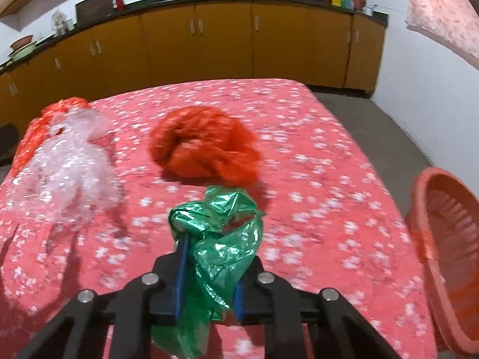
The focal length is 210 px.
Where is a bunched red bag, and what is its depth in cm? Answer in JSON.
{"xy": [206, 147], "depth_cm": 16.2}
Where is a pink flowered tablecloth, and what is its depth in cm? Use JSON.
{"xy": [331, 175], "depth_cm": 18.6}
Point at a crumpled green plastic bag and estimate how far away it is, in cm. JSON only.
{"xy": [226, 224], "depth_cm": 12.2}
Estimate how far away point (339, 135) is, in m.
0.229
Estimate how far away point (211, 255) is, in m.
0.090
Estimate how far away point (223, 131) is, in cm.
15.4
